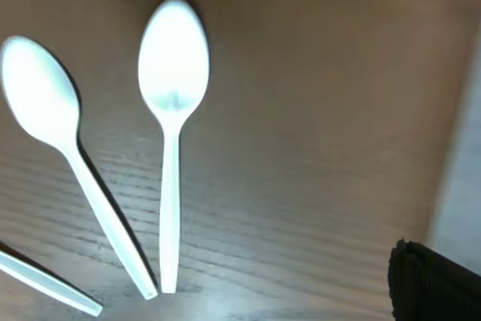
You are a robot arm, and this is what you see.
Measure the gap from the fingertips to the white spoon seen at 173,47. 15.2 centimeters from the fingertips.
